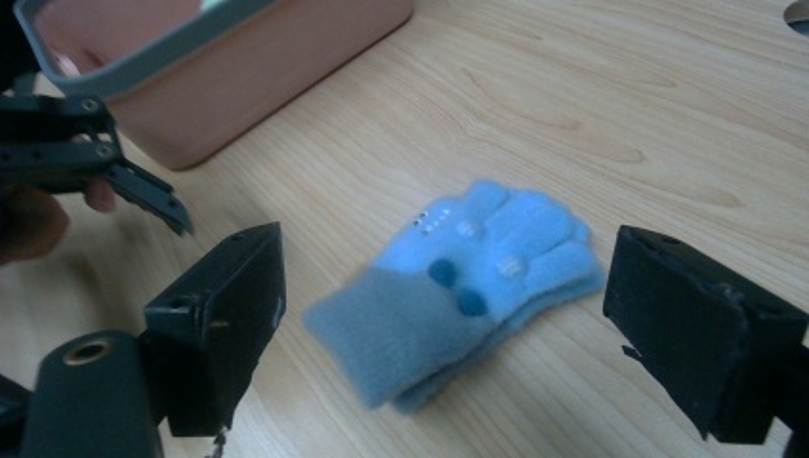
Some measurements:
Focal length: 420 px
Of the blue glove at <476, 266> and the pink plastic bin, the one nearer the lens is the blue glove.
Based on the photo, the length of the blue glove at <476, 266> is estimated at 13.2 cm.
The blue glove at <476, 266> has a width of 7.2 cm.
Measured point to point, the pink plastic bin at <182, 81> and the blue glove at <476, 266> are 21.2 cm apart.
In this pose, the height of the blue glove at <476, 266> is 2.6 cm.
